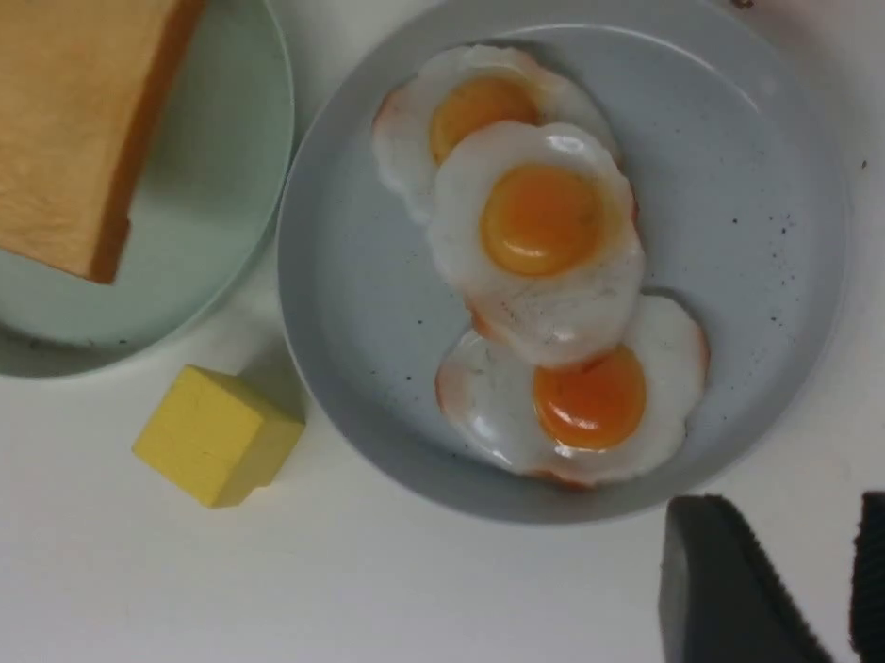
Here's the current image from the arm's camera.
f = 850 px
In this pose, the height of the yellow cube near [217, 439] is 1.4 inches.
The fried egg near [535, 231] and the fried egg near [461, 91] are 2.5 inches apart.
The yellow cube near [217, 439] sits 11.0 inches from the camera.
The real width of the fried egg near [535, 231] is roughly 2.6 inches.
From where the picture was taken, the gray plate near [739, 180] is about 11.4 inches away.
